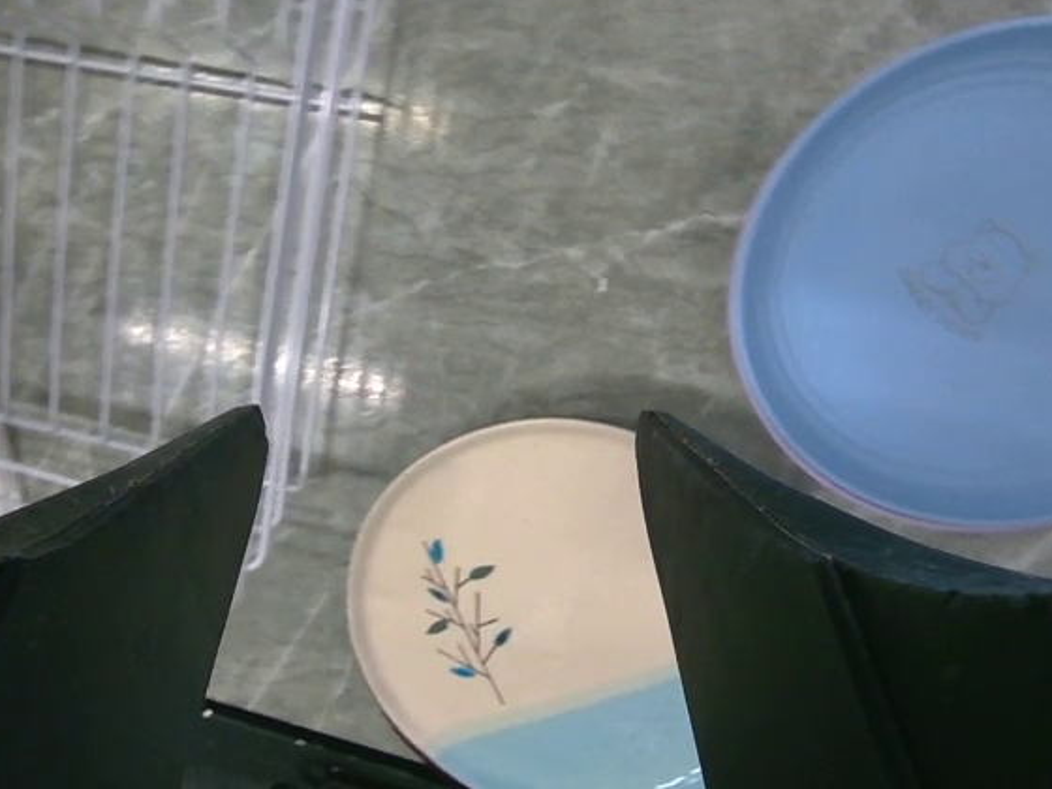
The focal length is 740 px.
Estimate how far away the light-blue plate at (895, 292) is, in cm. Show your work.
Physical span ≈ 18.2 cm
Opposite edges: (894, 64), (894, 511)
Span in pixels = 511 - 64 = 447 px
Distance from the camera = focal length * physical span / span in pixels = 740 * 18.2 / 447 = 30.1 cm
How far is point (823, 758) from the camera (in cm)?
7.3
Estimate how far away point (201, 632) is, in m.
0.116
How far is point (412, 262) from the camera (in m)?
0.363
